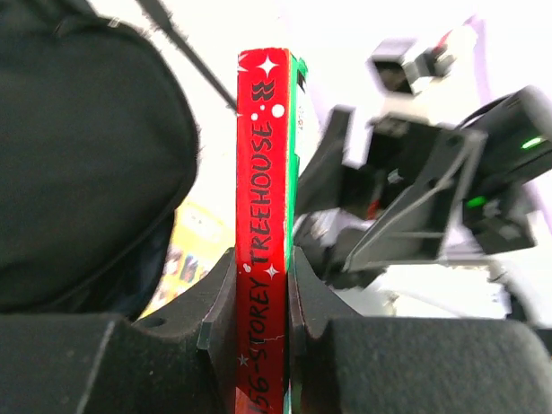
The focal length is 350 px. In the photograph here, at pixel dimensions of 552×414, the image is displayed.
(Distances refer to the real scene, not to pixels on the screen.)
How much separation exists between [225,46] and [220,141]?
14.2cm

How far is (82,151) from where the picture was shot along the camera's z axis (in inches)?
9.09

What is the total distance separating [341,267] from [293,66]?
0.417m

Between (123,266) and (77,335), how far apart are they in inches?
9.64

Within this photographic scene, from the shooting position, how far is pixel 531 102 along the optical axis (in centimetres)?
27.4

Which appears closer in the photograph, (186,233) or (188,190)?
(188,190)

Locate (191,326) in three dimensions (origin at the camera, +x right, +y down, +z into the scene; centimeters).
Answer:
(-1.6, 2.3, 6.8)

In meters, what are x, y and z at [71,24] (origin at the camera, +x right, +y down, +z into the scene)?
(-0.155, -0.138, 0.267)

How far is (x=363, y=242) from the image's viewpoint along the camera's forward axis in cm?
23.8

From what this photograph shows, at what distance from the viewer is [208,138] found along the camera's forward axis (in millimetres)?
451

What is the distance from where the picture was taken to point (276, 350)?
0.108 metres

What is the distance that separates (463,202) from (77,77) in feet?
1.150

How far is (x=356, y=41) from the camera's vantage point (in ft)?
2.065

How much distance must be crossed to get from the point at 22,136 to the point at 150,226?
101 mm

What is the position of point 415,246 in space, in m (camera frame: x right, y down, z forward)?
(0.106, 0.030, 0.265)

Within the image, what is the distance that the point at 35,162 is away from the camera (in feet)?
0.728

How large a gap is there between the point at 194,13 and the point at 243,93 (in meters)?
0.416

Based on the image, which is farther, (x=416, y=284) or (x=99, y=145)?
(x=416, y=284)

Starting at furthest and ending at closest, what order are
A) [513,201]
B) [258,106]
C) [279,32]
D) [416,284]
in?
[279,32]
[416,284]
[513,201]
[258,106]

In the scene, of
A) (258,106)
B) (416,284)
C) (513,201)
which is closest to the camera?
(258,106)

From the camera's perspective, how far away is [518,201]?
32.4 centimetres

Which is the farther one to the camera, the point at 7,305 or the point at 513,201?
the point at 513,201

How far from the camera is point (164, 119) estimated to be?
0.809 feet
